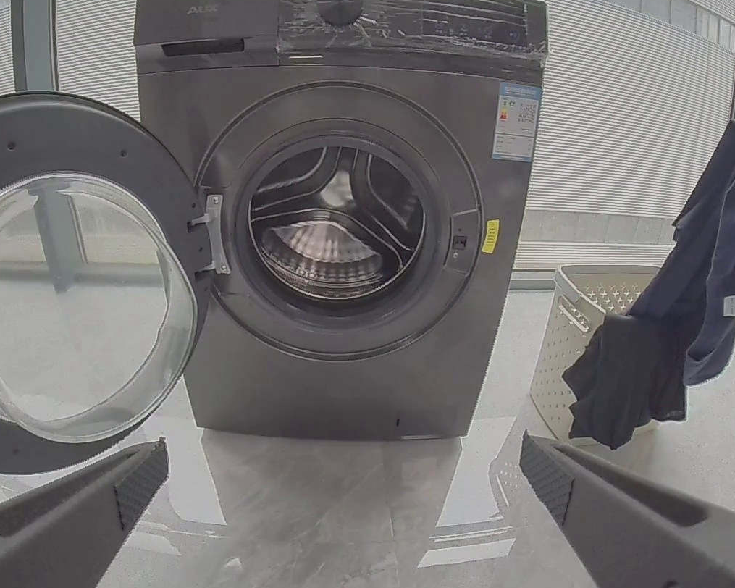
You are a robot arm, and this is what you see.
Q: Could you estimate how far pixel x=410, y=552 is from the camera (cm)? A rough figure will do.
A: Around 59 centimeters.
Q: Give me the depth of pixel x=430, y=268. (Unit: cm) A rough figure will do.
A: Approximately 60 centimeters.
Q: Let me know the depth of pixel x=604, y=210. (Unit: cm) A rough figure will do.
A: 143 centimeters.
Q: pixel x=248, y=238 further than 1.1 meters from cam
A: no
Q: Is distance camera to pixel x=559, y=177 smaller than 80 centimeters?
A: no
